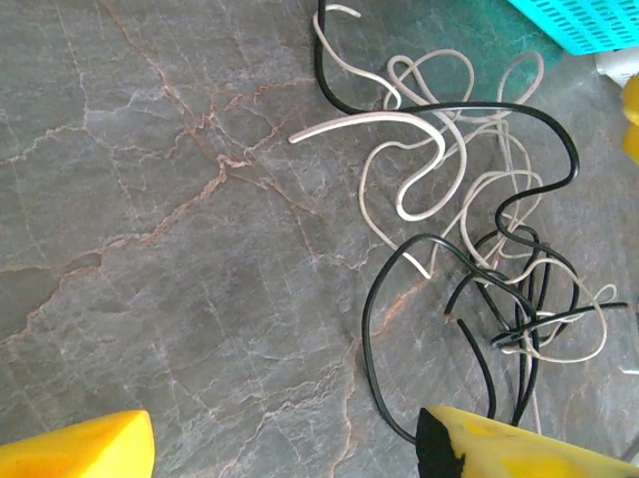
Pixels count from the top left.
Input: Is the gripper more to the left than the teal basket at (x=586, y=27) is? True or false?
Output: true
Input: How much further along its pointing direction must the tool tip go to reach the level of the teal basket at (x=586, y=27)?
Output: 325 millimeters
